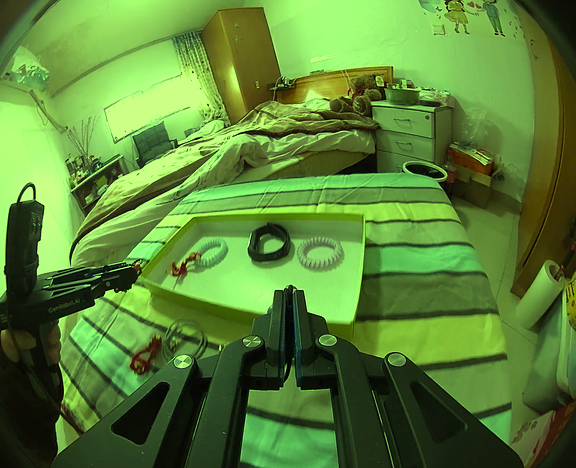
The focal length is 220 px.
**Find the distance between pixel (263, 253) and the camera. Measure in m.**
Close to 0.27 m.

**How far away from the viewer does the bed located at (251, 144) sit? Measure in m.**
Around 0.86 m.

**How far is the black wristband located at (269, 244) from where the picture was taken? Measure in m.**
Approximately 0.30 m.

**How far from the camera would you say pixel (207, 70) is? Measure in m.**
2.11 m.

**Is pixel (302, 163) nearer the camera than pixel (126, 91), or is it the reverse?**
Pixel (302, 163) is closer to the camera.

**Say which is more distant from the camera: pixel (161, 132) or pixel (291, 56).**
Pixel (161, 132).

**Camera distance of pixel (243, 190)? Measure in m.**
Depth: 0.47 m.

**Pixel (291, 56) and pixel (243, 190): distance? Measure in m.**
Approximately 2.35 m.

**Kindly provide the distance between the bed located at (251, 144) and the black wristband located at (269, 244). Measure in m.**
Approximately 0.70 m.

